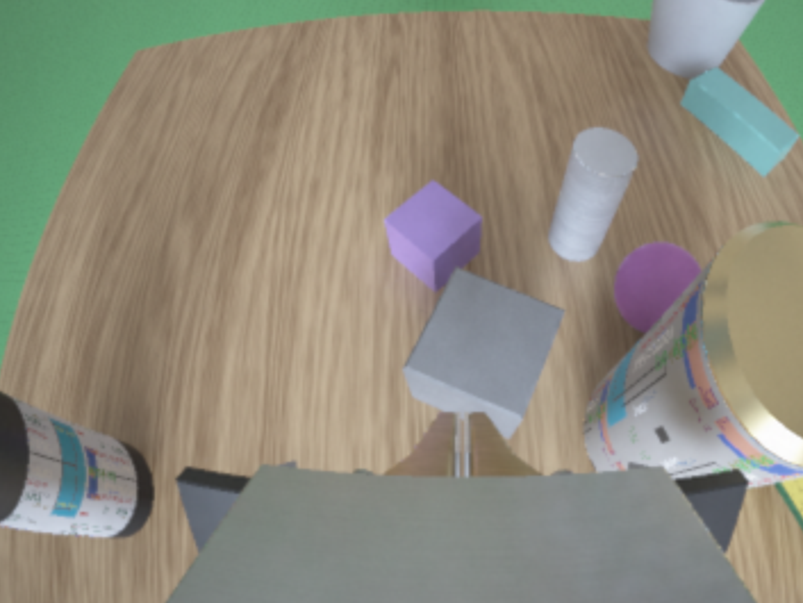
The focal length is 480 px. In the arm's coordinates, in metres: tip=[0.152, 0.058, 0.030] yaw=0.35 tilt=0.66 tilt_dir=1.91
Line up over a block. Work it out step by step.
Block: at (483, 349)
Spot straight below the gripper: (460, 455)
Gap right in the picture ≈ 0.008 m
Gap up in the picture ≈ 0.032 m
Picture right, in the arm's axes = (cos(yaw), sin(yaw)) = (cos(0.35), sin(0.35)) = (0.939, 0.343)
Picture up, in the arm's axes = (-sin(yaw), cos(yaw)) = (-0.343, 0.939)
Move = gap right × picture right + gap up × picture up = 0.008 × (0.939, 0.343) + 0.032 × (-0.343, 0.939) = (-0.003, 0.033) m
New position = tip + move = (0.152, 0.058) + (-0.003, 0.033) = (0.149, 0.091) m
Distance to move = √((-0.003)² + 0.033²) = 0.033 m
Lined up before the move (within 0.02 m)? 0.033 ≥ 0.02, so no
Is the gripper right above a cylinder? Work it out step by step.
Cylinder: at (590, 192)
Spot straight below the gripper: (460, 455)
Gap right in the picture ≈ 0.052 m
Gap up in the picture ≈ 0.096 m
Picture right, in the arm's axes = (cos(yaw), sin(yaw)) = (cos(0.35), sin(0.35)) = (0.939, 0.343)
Picture up, in the arm's axes = (-sin(yaw), cos(yaw)) = (-0.343, 0.939)
Move = gap right × picture right + gap up × picture up = 0.052 × (0.939, 0.343) + 0.096 × (-0.343, 0.939) = (0.016, 0.108) m
New position = tip + move = (0.152, 0.058) + (0.016, 0.108) = (0.168, 0.166) m
Distance to move = √(0.016² + 0.108²) = 0.109 m
Lined up (within 0.02 m)? 0.109 ≥ 0.02, so no
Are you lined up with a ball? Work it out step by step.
Ball: at (651, 283)
Spot straight below the gripper: (460, 455)
Gap right in the picture ≈ 0.079 m
Gap up in the picture ≈ 0.062 m
Picture right, in the arm's axes = (cos(yaw), sin(yaw)) = (cos(0.35), sin(0.35)) = (0.939, 0.343)
Picture up, in the arm's axes = (-sin(yaw), cos(yaw)) = (-0.343, 0.939)
Move = gap right × picture right + gap up × picture up = 0.079 × (0.939, 0.343) + 0.062 × (-0.343, 0.939) = (0.053, 0.085) m
New position = tip + move = (0.152, 0.058) + (0.053, 0.085) = (0.205, 0.143) m
Distance to move = √(0.053² + 0.085²) = 0.100 m
Lined up (within 0.02 m)? 0.100 ≥ 0.02, so no
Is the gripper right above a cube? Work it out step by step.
Cube: at (433, 235)
Spot straight below the gripper: (460, 455)
Gap right in the picture ≈ -0.013 m
Gap up in the picture ≈ 0.090 m
Picture right, in the arm's axes = (cos(yaw), sin(yaw)) = (cos(0.35), sin(0.35)) = (0.939, 0.343)
Picture up, in the arm's axes = (-sin(yaw), cos(yaw)) = (-0.343, 0.939)
Move = gap right × picture right + gap up × picture up = -0.013 × (0.939, 0.343) + 0.090 × (-0.343, 0.939) = (-0.043, 0.080) m
New position = tip + move = (0.152, 0.058) + (-0.043, 0.080) = (0.109, 0.138) m
Distance to move = √((-0.043)² + 0.080²) = 0.091 m
Lined up (within 0.02 m)? 0.091 ≥ 0.02, so no
